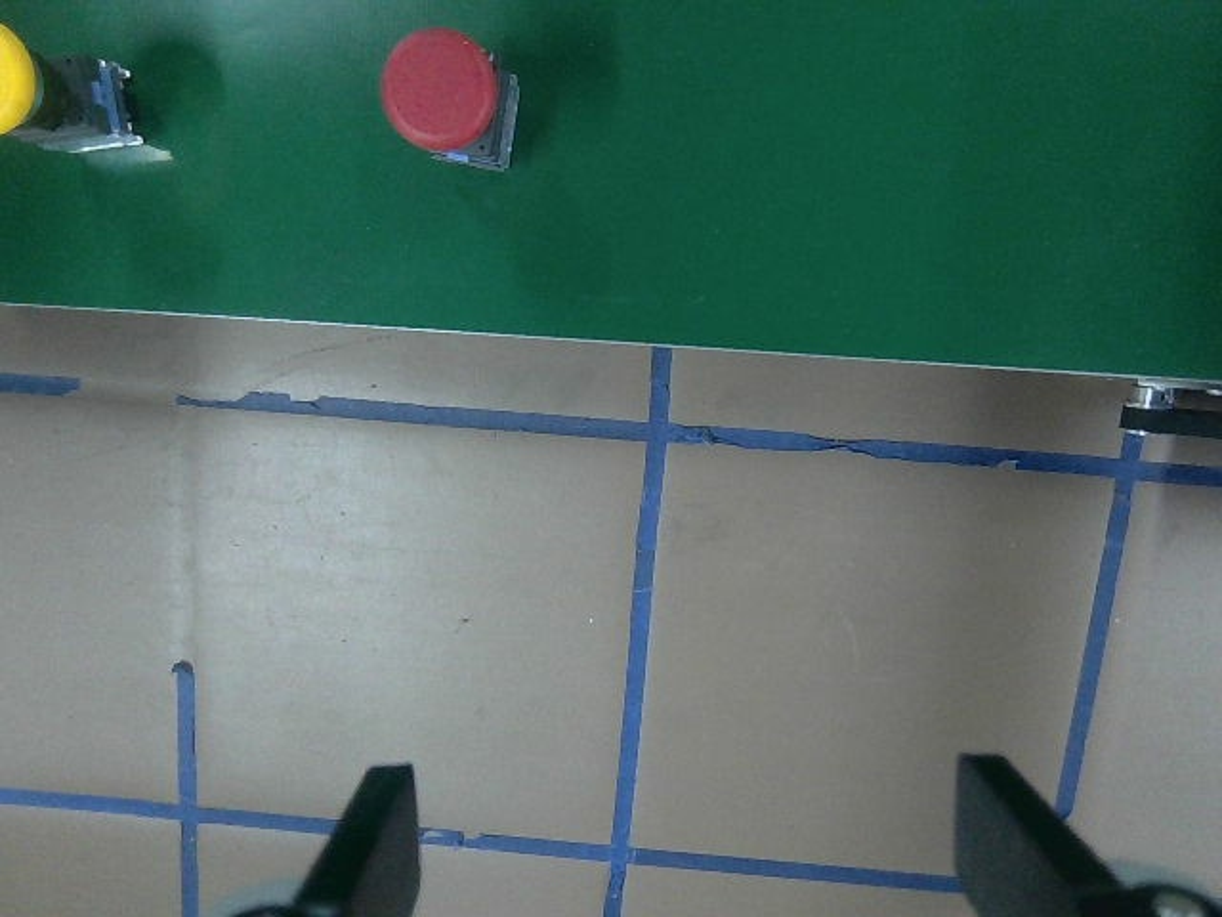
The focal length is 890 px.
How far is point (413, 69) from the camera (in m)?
0.296
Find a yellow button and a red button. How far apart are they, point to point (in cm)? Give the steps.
Yellow button: at (20, 77), depth ~ 29.7 cm
Red button: at (440, 77), depth ~ 29.7 cm
Difference in the image plane ~ 14.2 cm
Depth difference = 29.7 - 29.7 = 0.0 cm
Total distance = sqrt(difference in the image plane**2 + depth difference**2) = sqrt(14.2**2 + 0.0**2) = 14.2 cm
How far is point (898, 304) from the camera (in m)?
0.365
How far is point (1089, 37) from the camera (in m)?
0.343
